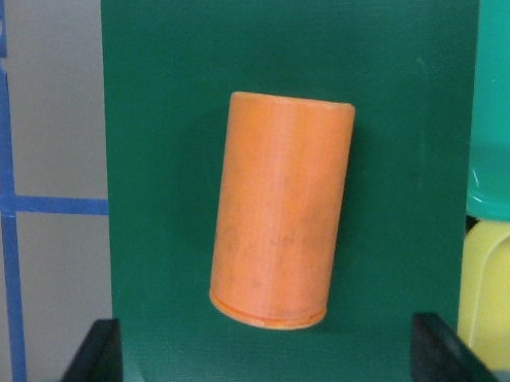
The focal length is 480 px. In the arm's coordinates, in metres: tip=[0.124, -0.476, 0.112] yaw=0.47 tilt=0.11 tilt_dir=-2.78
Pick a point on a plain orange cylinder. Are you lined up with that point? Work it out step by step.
Plain orange cylinder: pixel (285, 154)
Going straight down, the gripper lands at: (264, 311)
Error right in the image ≈ 0.008 m
Error up in the image ≈ 0.056 m
Image right, in the arm's axes = (cos(yaw), sin(yaw)) = (cos(0.47), sin(0.47)) = (0.892, 0.453)
Image up, in the arm's axes = (-sin(yaw), cos(yaw)) = (-0.453, 0.892)
Move = error right · image right + error up · image up = 0.008 · (0.892, 0.453) + 0.056 · (-0.453, 0.892) = (-0.018, 0.054) m
Goal = tip + move = (0.124, -0.476) + (-0.018, 0.054) = (0.106, -0.422) m
Distance to move = √((-0.018)² + 0.054²) = 0.057 m
Lined up (within 0.02 m)? 0.057 ≥ 0.02, so no
